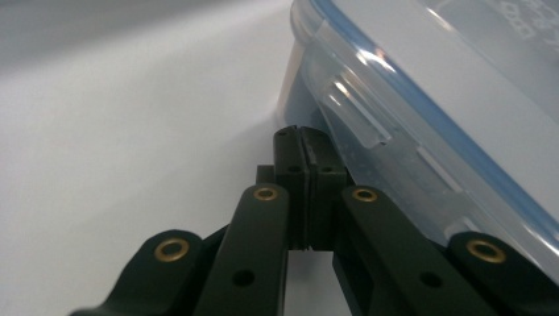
### How much farther than the point at [398, 229] is the point at [102, 175] from the camera, in cm?
approx. 4.4 centimeters

### How far does the point at [252, 223] lie from the point of view of this shot, in cm?
approx. 6.5 centimeters

### Hey, which is nearer the camera, the point at [212, 290] or the point at [27, 41]?
the point at [212, 290]

### Tell me the distance between the camera and the point at [459, 262]. Answer in cm.
approx. 5.8 centimeters

### Distance, the point at [75, 224] to the point at [27, 41], in cm?
approx. 8.7 centimeters

### Distance of the point at [398, 229] relative to the point at [212, 290], in cm?
approx. 4.2 centimeters

### Tell me the distance from the viewpoint to the point at [75, 224]. Answer in cm.
approx. 10.0 centimeters

